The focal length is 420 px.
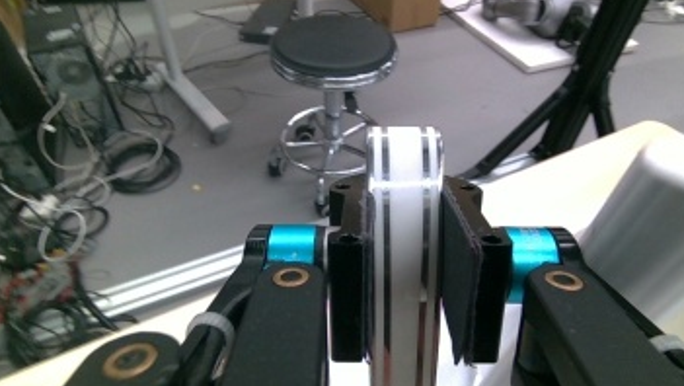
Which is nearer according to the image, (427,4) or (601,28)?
(601,28)

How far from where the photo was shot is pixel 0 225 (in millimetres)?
1128

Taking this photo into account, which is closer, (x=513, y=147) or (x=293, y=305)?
(x=293, y=305)

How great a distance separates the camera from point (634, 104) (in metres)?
1.69

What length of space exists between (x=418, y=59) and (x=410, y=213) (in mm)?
1963

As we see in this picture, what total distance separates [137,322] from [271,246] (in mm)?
1049

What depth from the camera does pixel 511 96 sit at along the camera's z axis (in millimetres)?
1729

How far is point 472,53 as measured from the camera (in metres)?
1.98

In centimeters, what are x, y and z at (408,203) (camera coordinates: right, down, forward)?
(1.4, 0.2, 8.9)

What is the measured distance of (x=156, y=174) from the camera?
1318mm

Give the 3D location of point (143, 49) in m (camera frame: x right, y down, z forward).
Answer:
(-0.830, -0.599, 1.799)

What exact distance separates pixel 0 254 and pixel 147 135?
20.48 inches

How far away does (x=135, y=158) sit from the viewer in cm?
136.1

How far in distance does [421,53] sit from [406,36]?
0.18 metres

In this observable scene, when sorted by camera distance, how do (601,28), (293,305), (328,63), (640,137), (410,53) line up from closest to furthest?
1. (293,305)
2. (640,137)
3. (328,63)
4. (601,28)
5. (410,53)

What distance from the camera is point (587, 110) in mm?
1205

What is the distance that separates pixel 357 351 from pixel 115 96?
5.681 ft

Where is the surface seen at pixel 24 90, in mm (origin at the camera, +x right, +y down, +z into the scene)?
(-918, -296, 1257)

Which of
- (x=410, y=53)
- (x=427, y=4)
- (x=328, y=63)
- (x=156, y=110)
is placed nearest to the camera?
(x=328, y=63)

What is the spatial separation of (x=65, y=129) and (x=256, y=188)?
0.62 m

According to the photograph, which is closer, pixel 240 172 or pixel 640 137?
pixel 640 137

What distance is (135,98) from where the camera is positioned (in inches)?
63.28

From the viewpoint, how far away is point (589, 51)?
109.5cm
